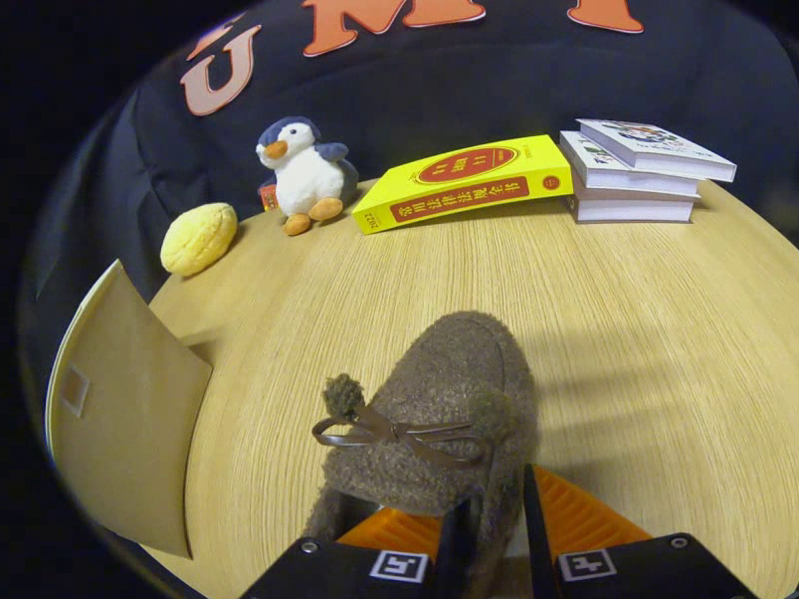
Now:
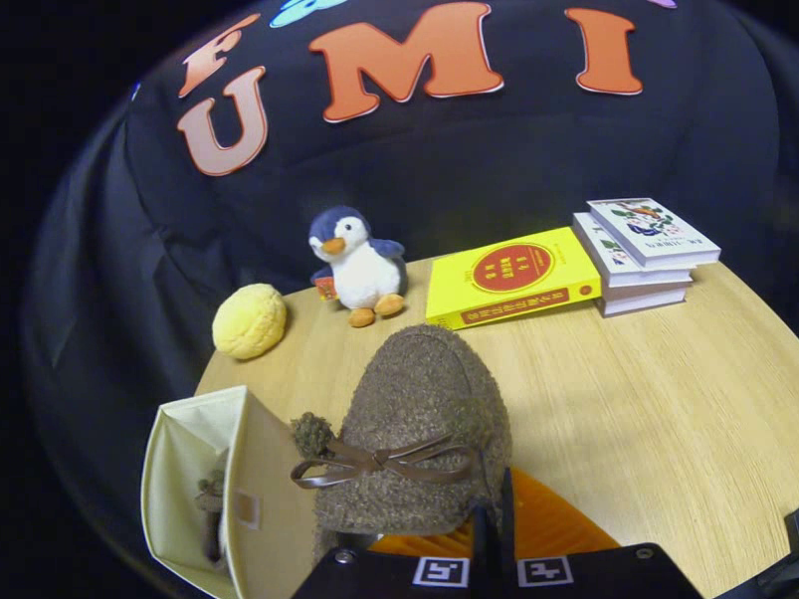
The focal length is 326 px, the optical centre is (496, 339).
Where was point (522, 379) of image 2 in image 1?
[452, 283]
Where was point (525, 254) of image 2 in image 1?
[487, 154]
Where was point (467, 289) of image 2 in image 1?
[406, 184]
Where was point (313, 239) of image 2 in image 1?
[259, 146]
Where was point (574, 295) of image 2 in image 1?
[535, 187]
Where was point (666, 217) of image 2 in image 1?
[669, 136]
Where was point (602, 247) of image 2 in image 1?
[584, 151]
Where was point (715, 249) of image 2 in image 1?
[730, 165]
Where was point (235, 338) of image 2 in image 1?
[177, 251]
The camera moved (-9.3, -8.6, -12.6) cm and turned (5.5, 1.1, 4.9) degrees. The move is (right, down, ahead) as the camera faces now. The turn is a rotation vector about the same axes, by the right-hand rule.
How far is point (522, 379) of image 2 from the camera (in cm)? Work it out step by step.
Same point in image 1: (452, 283)
Lens distortion: too large to triangulate
Depth by eye ≈ 42.3 cm
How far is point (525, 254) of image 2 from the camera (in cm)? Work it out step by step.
Same point in image 1: (487, 154)
Lens distortion: too large to triangulate
Depth by eye ≈ 53.8 cm
